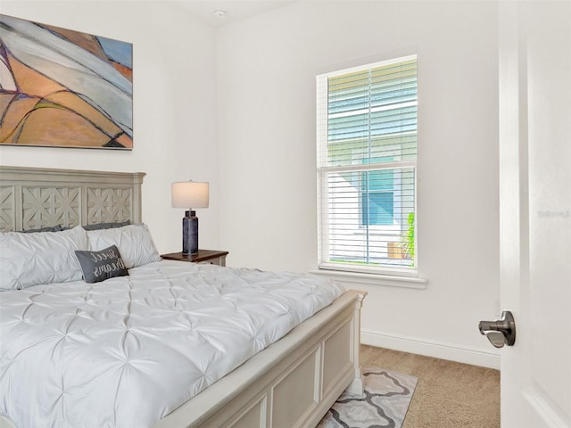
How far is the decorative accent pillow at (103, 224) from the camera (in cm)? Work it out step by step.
Edges: (83, 227), (130, 223)
Real size: about 36.6 cm
Size in pixels = sqrt((130 - 83)^2 + (227 - 223)^2) = 47 px
Focal length: about 390 px
Depth = focal length * real size / size in pixels = 390 * 36.6 / 47 = 303.7 cm
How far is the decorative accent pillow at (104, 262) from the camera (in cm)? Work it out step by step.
Edges: (80, 268), (122, 258)
Real size: about 25.8 cm
Size in pixels = sqrt((122 - 80)^2 + (268 - 258)^2) = 43 px
Depth = focal length * real size / size in pixels = 390 * 25.8 / 43 = 234.0 cm
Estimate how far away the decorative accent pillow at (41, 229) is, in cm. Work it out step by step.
Edges: (19, 231), (61, 225)
Real size: about 29.4 cm
Size in pixels = sqrt((61 - 19)^2 + (231 - 225)^2) = 42 px
Depth = focal length * real size / size in pixels = 390 * 29.4 / 42 = 273.0 cm
